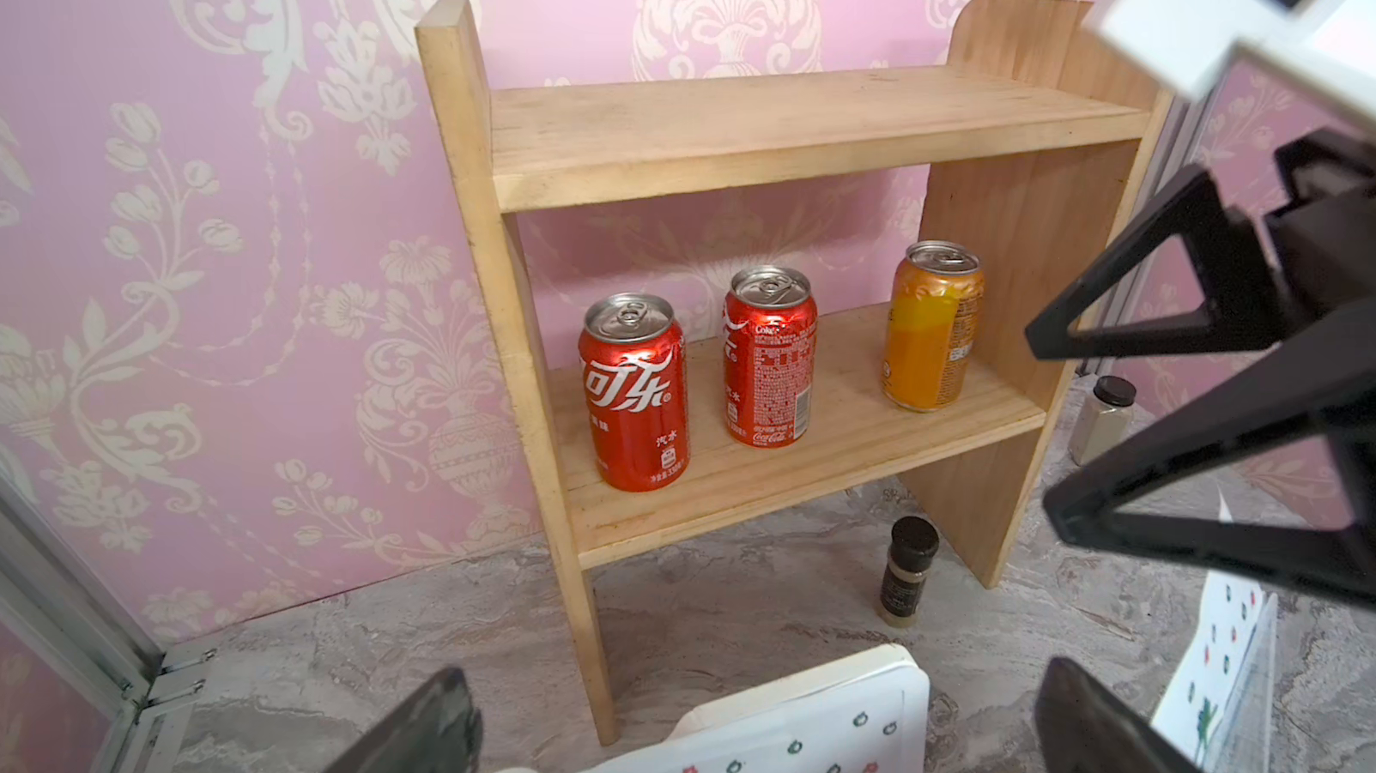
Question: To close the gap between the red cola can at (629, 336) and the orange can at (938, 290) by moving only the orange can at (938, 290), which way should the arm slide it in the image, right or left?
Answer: left

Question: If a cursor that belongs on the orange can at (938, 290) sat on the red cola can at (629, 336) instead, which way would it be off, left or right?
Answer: left

